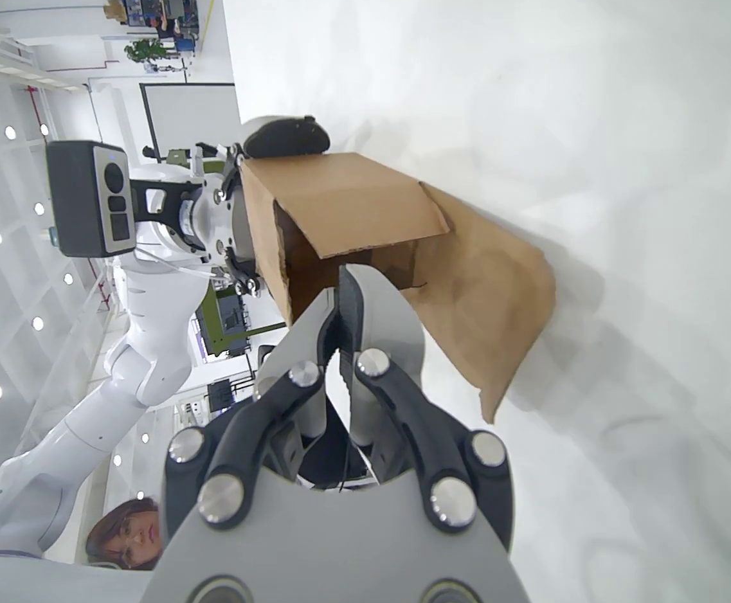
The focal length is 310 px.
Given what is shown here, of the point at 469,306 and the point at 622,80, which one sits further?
the point at 469,306

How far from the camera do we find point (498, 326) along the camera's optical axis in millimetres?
129

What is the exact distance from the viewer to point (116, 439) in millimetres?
450

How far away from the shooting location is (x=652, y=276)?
0.086 m

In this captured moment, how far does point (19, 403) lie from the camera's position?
365.6 centimetres

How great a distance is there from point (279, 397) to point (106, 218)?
6.34 inches

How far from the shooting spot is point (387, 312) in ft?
0.314

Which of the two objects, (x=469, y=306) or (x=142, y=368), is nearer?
(x=469, y=306)

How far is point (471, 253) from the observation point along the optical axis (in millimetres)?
134

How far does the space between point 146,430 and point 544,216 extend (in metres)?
6.507

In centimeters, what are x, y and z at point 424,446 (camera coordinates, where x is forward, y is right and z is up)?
(6.8, 1.3, -3.1)

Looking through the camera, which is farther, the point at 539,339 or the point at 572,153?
the point at 539,339

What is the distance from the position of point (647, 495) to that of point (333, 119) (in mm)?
272

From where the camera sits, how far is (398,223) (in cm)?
13.7

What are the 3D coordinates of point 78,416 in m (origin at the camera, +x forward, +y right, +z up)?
(0.423, -0.427, -0.174)

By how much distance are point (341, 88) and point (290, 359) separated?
7.92 inches

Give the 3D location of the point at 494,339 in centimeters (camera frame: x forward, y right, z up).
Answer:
(13.2, 5.4, -1.5)

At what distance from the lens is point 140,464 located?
14.928 feet

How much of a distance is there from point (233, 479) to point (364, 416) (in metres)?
0.037

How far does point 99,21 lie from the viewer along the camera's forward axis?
3.288 metres

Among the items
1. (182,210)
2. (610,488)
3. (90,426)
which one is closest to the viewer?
(610,488)

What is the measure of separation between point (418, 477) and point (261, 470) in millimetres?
32

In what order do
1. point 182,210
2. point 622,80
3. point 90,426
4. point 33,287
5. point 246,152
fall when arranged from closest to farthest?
point 622,80
point 246,152
point 182,210
point 90,426
point 33,287
